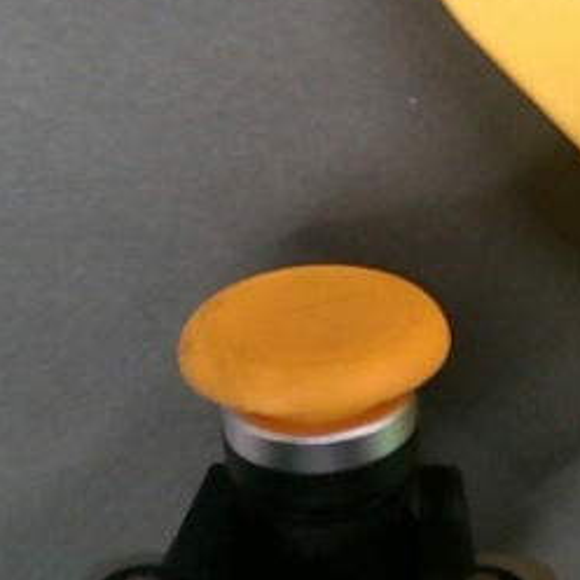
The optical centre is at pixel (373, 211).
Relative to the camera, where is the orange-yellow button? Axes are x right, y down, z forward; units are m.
(-0.008, 0.019, 0.125)
